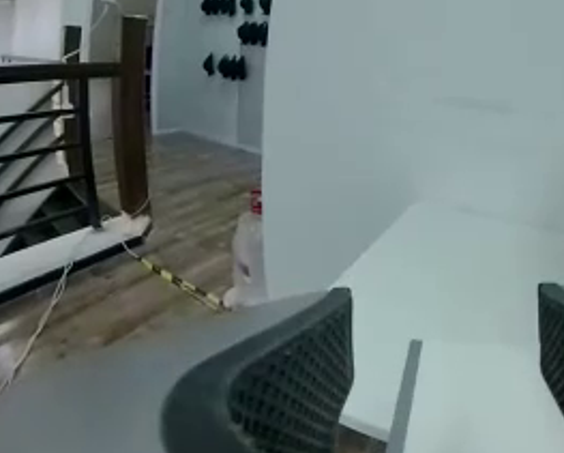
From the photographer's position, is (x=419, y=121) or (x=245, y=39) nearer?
(x=419, y=121)

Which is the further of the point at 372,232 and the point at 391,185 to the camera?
the point at 372,232

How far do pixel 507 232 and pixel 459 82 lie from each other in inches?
14.89

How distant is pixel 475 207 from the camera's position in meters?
0.704

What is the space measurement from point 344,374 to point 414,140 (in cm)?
76.0

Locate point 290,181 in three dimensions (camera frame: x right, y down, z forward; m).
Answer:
(0.024, -0.142, 1.082)

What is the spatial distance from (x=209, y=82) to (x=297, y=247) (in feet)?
10.509

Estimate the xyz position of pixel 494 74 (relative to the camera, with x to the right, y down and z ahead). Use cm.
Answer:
(44.7, -33.1, 55.1)

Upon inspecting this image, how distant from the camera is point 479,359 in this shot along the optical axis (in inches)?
14.46

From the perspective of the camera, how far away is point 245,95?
134.57 inches

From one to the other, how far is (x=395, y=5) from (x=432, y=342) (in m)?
0.748

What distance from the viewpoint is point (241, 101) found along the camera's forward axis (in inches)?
137.50

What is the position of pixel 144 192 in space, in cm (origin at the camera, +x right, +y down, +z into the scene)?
(-84.5, -17.9, 215.0)

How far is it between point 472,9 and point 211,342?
792 millimetres

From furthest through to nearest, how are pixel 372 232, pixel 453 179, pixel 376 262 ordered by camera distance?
pixel 372 232 → pixel 453 179 → pixel 376 262

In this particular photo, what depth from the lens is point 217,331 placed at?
0.256ft

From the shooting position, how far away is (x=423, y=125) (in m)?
0.716

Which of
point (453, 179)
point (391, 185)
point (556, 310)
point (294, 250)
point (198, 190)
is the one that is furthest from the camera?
point (198, 190)

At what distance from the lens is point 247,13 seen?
119.10 inches

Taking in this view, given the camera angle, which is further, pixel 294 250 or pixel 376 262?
pixel 294 250

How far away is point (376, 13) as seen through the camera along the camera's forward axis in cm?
69.3

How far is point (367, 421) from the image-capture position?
0.336 m

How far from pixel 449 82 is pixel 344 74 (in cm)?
30.1
